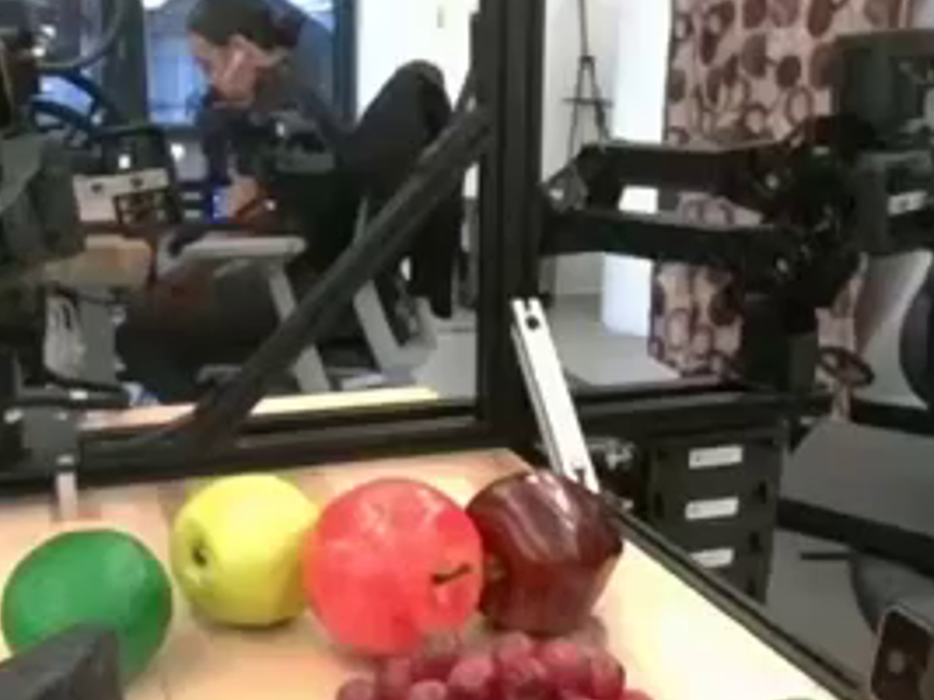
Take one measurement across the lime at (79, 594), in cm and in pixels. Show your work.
True size ≈ 7.0 cm
Edge pixels: (9, 579), (169, 615)
Size in the image = √((169 - 9)² + (615 - 579)²) = 164 px
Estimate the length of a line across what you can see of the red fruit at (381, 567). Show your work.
True size ≈ 7.9 cm
Edge pixels: (306, 567), (480, 567)
Size in the image = 480 - 306 = 174 px
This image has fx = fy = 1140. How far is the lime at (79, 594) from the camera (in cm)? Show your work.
Depth = focal length × true size / size in the image = 1140 × 7.0 / 164 = 48.7 cm
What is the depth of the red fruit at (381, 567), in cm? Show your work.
Depth = focal length × true size / size in the image = 1140 × 7.9 / 174 = 51.8 cm
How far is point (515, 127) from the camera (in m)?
0.794
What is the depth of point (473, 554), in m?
0.522
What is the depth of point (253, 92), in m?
2.428
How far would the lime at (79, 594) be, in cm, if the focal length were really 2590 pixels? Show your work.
Depth = focal length × true size / size in the image = 2590 × 7.0 / 164 = 110.5 cm
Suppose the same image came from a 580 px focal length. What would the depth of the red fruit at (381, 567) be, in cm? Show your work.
Depth = focal length × true size / size in the image = 580 × 7.9 / 174 = 26.3 cm
